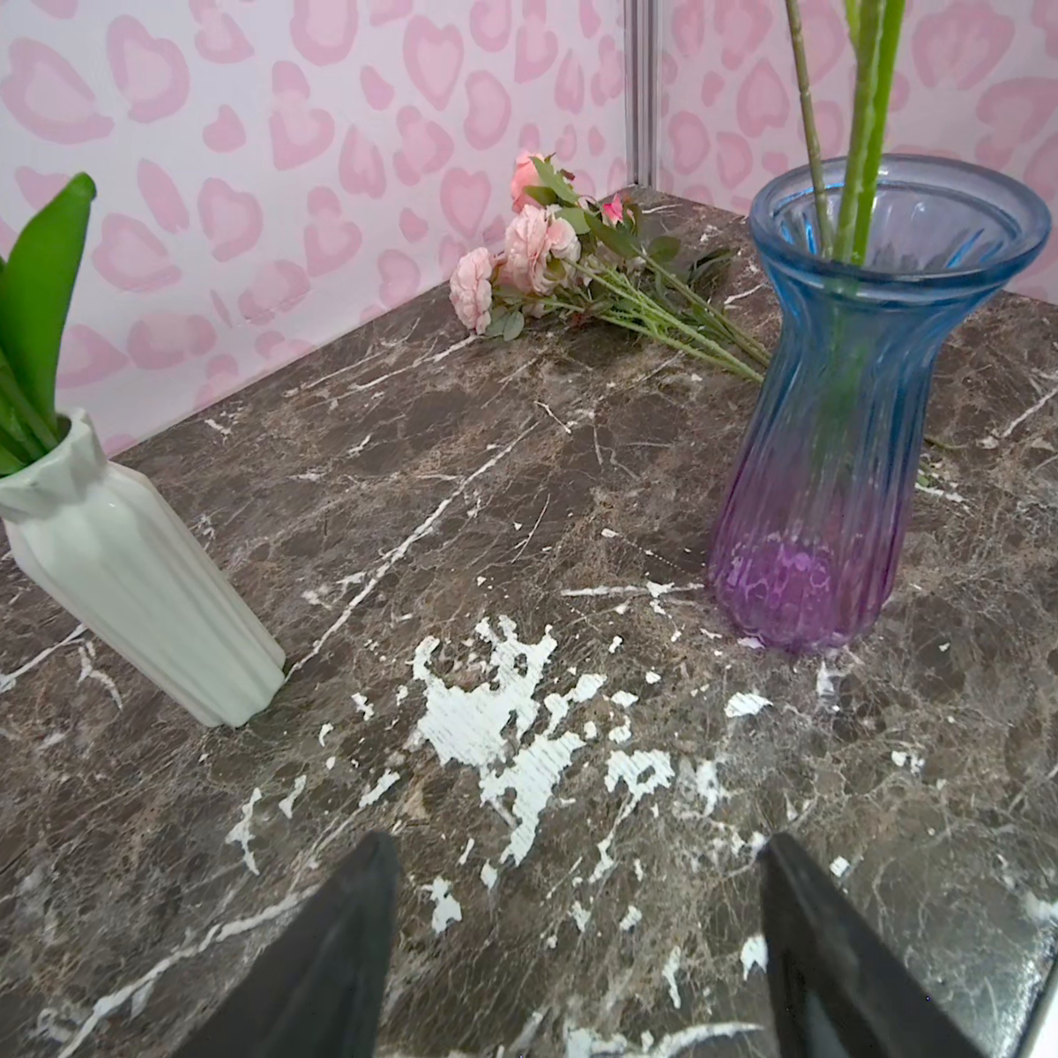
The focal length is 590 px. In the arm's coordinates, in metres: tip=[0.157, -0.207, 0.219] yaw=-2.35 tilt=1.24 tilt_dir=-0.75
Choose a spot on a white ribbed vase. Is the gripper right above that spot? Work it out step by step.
White ribbed vase: pixel (132, 576)
Where the gripper would land: (616, 1036)
Gap right in the picture: about -0.207 m
Gap up in the picture: about 0.143 m
Picture right, in the arm's axes = (cos(yaw), sin(yaw)) = (cos(-2.35), sin(-2.35)) = (-0.703, -0.711)
Picture up, in the arm's axes = (-sin(yaw), cos(yaw)) = (0.711, -0.703)
Move = gap right * picture right + gap up * picture up = -0.207 * (-0.703, -0.711) + 0.143 * (0.711, -0.703) = (0.247, 0.047) m
Target = tip + move = (0.157, -0.207) + (0.247, 0.047) = (0.404, -0.160) m
Length of the move = sqrt(0.247^2 + 0.047^2) = 0.251 m
Lined up (within 0.02 m)? 0.251 >= 0.02, so no
